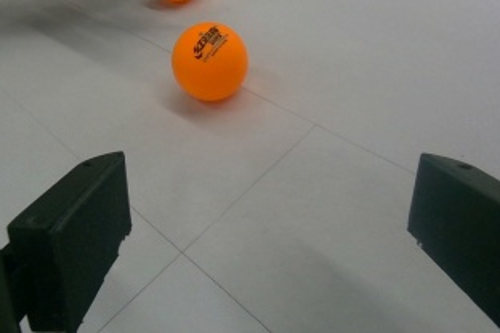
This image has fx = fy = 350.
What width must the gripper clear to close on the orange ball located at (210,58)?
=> 3.8 centimeters
